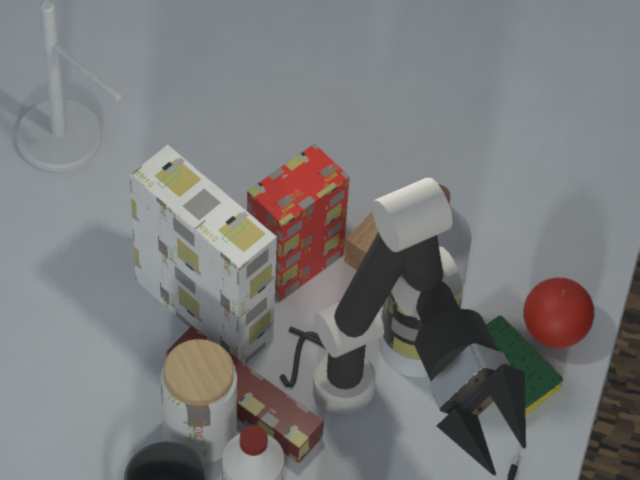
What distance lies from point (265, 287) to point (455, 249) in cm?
23.3

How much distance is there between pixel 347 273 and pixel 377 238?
48.1cm

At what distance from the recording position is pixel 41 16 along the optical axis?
274.4 centimetres

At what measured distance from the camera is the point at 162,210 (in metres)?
2.656

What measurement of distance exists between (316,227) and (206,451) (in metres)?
0.289

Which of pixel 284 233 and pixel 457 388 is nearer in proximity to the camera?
pixel 457 388

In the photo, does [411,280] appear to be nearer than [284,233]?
Yes

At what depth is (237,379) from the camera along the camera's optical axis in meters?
2.735

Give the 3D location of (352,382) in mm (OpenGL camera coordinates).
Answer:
(37, -161, -2727)

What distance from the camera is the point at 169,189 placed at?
2651mm

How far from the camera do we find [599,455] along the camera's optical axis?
12.206 feet

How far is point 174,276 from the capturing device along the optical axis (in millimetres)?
2750

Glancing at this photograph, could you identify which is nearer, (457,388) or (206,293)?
(457,388)

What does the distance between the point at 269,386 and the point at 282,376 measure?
48mm

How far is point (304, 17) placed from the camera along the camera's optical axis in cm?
306.9

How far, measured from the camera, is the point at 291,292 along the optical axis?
2.842 m

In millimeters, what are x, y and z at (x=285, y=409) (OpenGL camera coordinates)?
(-39, -191, -2716)
